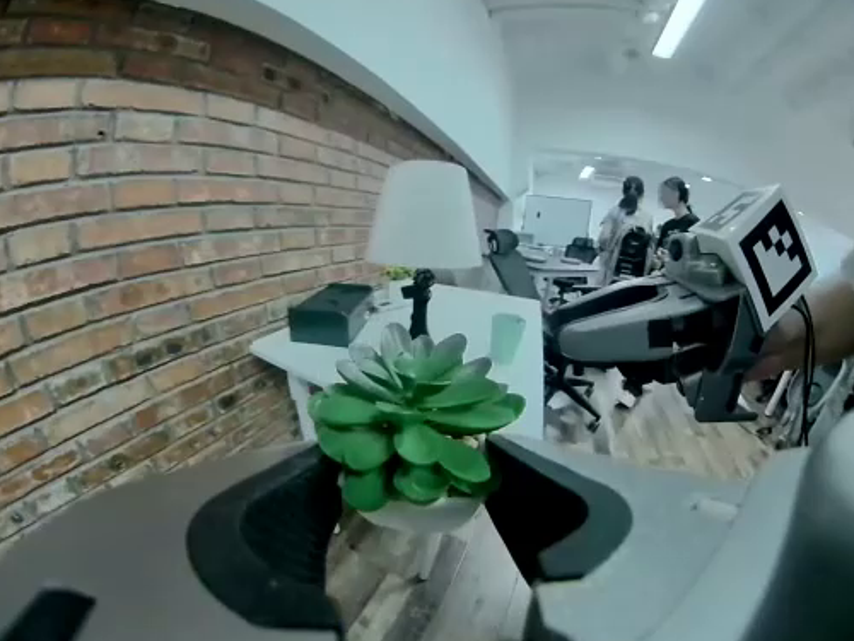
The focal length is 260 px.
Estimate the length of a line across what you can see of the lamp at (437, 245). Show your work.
Actual size ≈ 19.0 cm
Endpoints: (365, 256), (477, 239)
Apparent size = √((477 − 365)² + (256 − 239)²) = 113 px
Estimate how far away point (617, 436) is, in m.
1.25
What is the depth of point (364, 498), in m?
0.08
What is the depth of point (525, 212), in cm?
433.1
